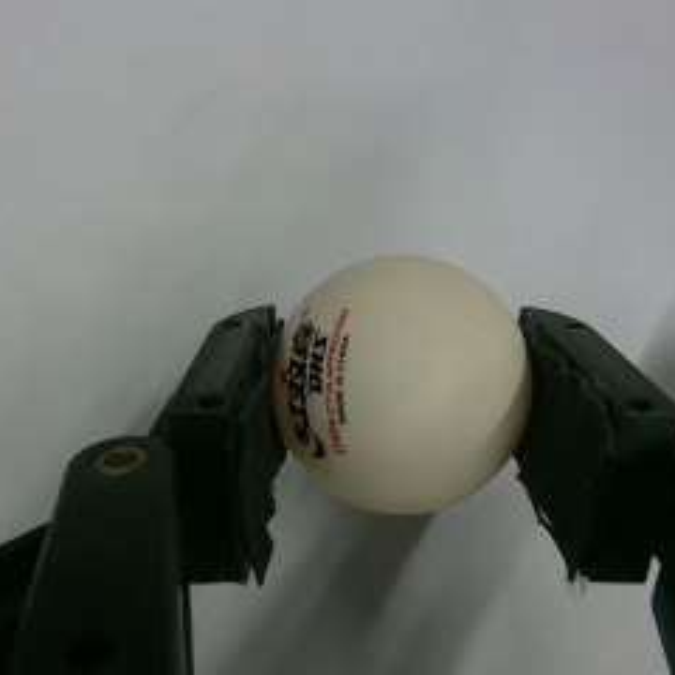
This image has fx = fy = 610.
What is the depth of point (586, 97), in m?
0.159
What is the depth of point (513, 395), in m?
0.076
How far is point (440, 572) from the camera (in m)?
0.118
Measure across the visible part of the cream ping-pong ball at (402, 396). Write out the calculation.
True span: about 3.3 cm
Opposite edges: (402, 257), (402, 513)
Span in pixels = 513 - 257 = 256 px
